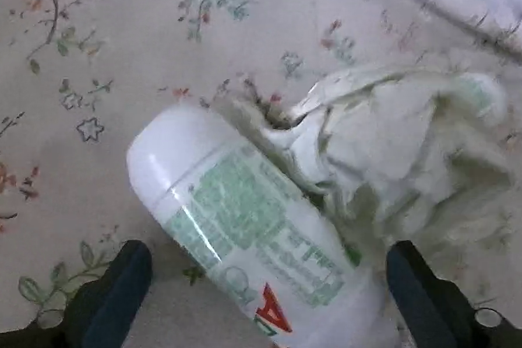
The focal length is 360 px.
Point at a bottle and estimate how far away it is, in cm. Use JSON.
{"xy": [251, 242], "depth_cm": 9.0}
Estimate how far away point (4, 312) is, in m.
0.078
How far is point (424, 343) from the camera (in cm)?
7.5
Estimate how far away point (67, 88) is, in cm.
11.4
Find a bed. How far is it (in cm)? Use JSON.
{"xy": [9, 84], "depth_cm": 10.7}
